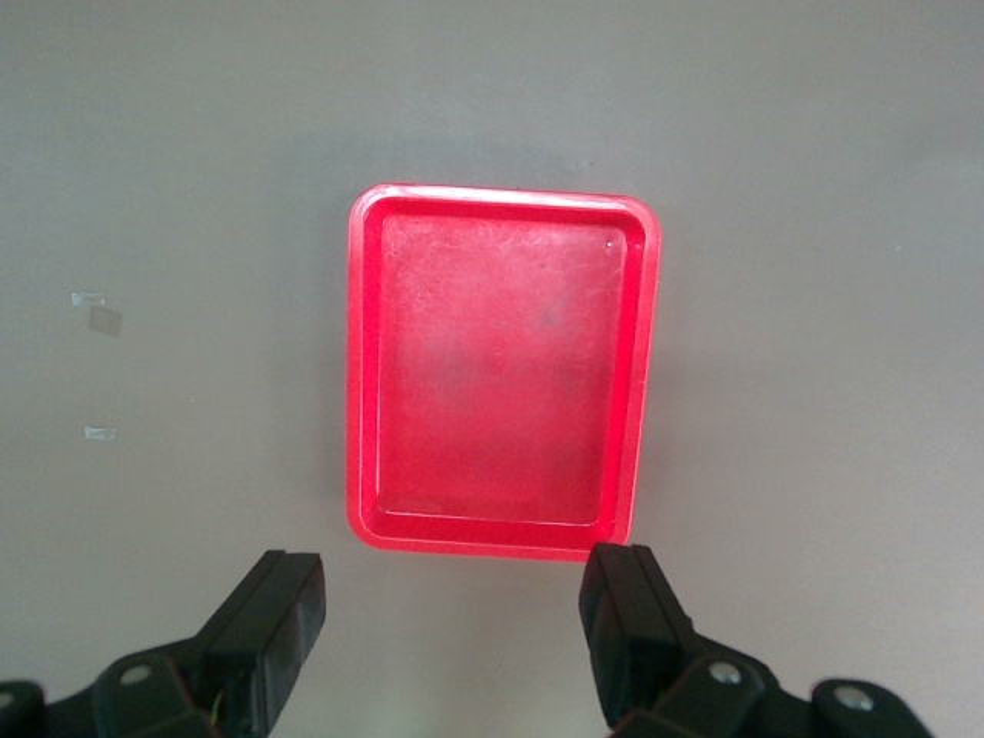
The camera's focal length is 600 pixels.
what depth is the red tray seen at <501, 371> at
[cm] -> About 55.2 centimetres.
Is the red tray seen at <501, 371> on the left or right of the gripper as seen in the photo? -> For the red tray seen at <501, 371>, it's right.
